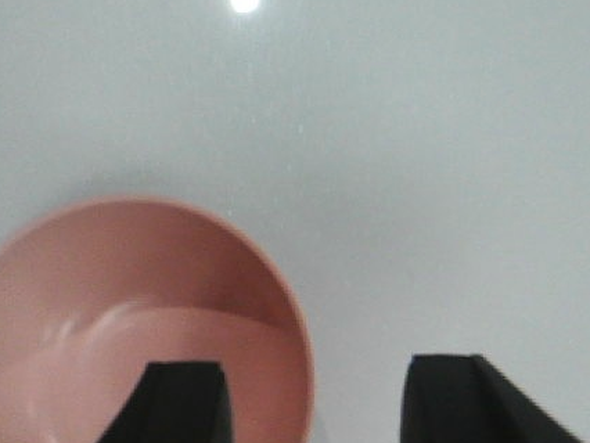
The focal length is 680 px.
- For this image, determine the depth of the spot at (39, 231).
- 24 cm
- For this image, determine the depth of the spot at (233, 197).
- 29 cm
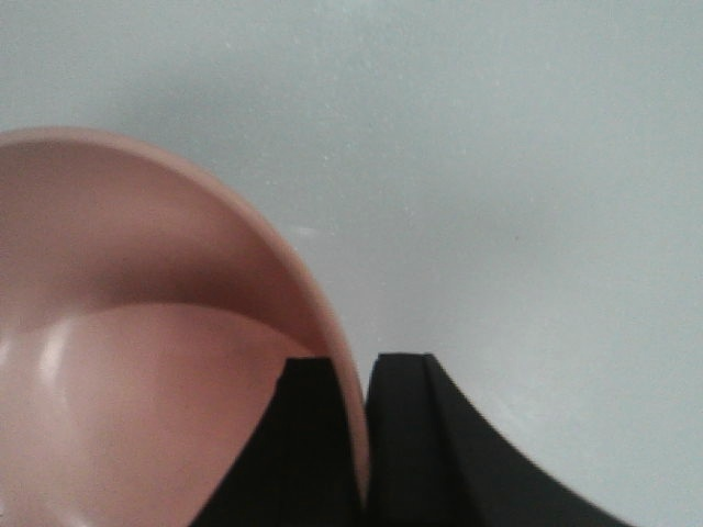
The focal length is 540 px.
- For this image, determine the depth of the spot at (146, 36).
- 23 cm
- For this image, determine the depth of the spot at (560, 126).
- 22 cm
